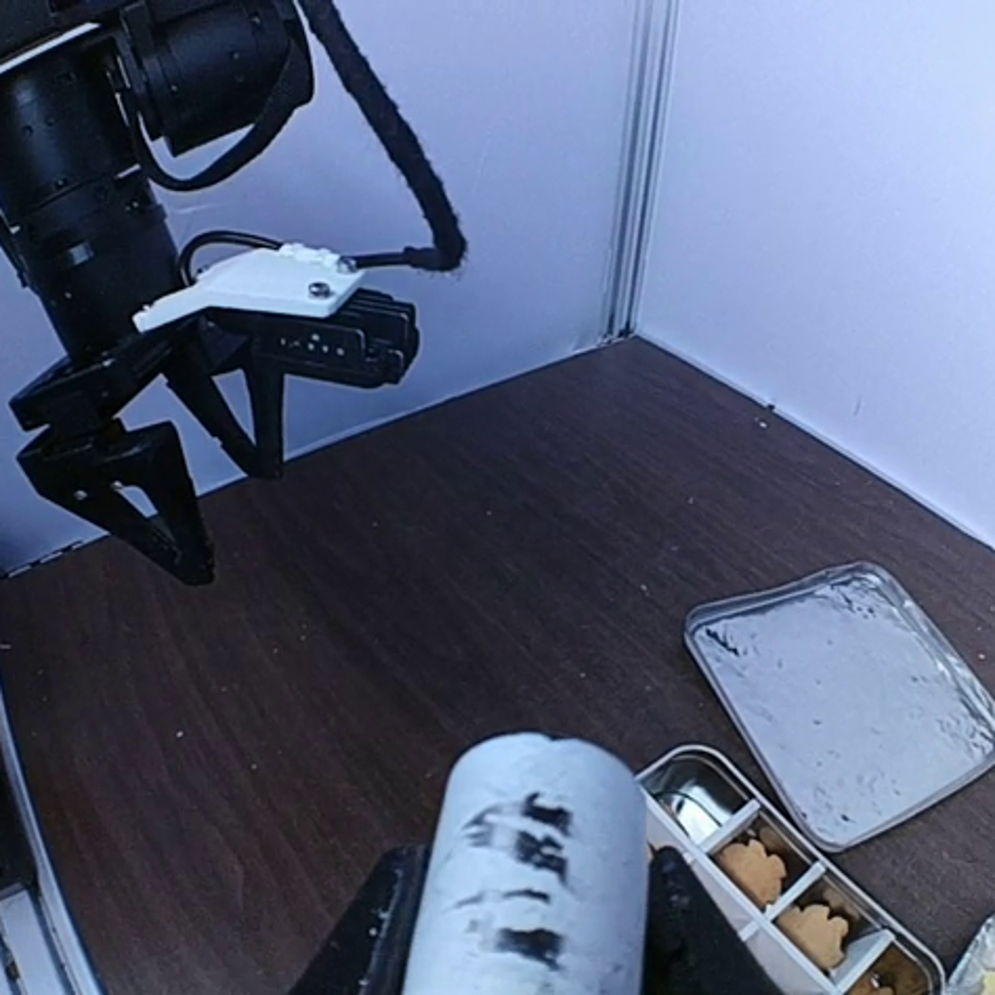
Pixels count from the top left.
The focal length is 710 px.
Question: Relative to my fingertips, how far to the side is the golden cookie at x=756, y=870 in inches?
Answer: Probably 4.4 inches to the right.

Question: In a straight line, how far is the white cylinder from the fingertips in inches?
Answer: 1.4 inches, roughly.

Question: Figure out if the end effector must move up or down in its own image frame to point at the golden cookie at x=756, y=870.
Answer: Head down to aim at the golden cookie at x=756, y=870.

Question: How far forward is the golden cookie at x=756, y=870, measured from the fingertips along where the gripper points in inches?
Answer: Approximately 5.6 inches.

